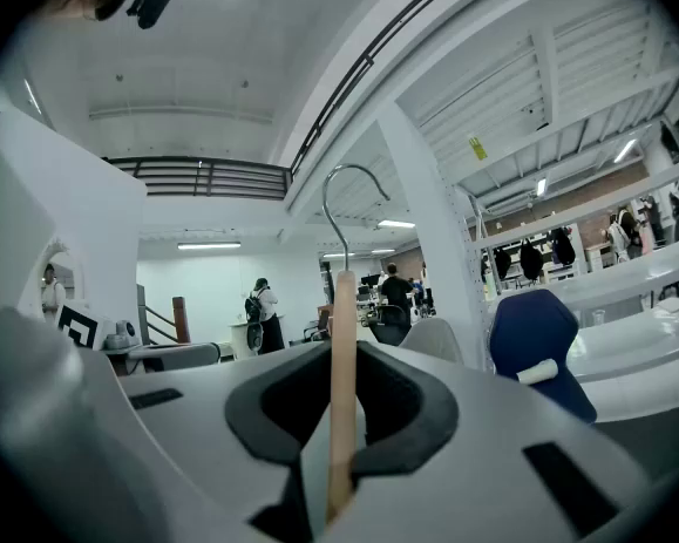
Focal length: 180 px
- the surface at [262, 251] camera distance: 13.1 ft.
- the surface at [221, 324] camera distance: 10.6 ft.
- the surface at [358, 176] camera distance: 7.8 ft.
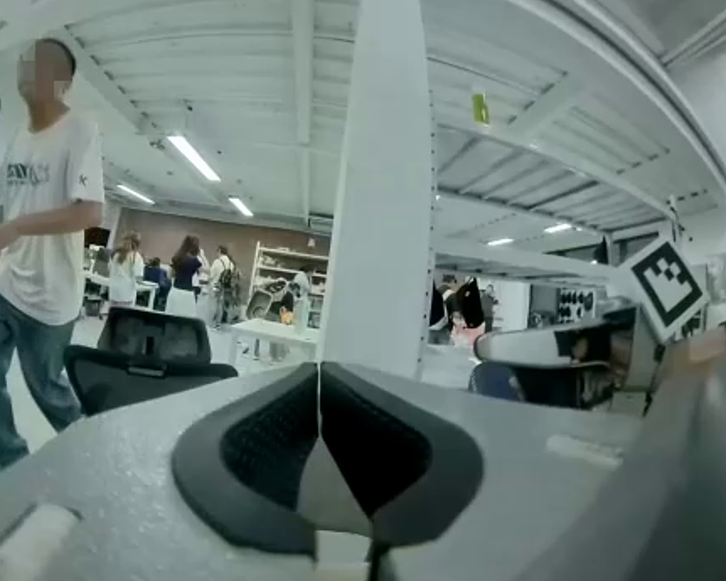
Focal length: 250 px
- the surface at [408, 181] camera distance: 1.9 ft.
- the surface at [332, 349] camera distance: 1.8 ft.
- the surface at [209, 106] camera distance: 6.1 ft.
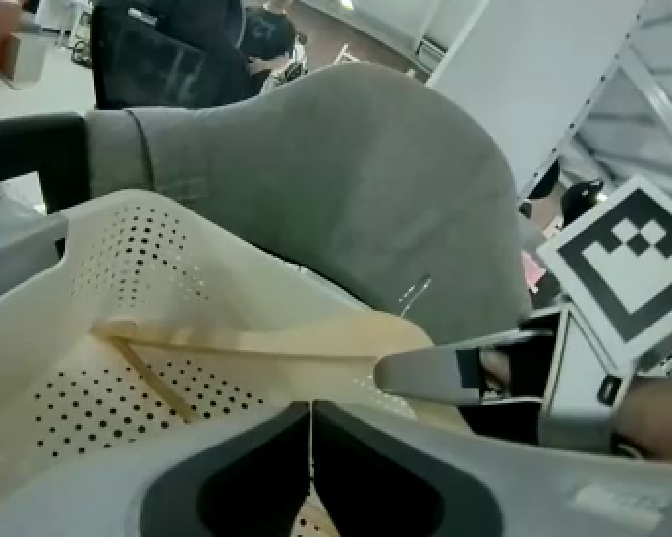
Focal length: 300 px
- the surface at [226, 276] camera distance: 0.8 ft.
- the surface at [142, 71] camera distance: 1.8 ft.
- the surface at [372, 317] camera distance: 0.7 ft.
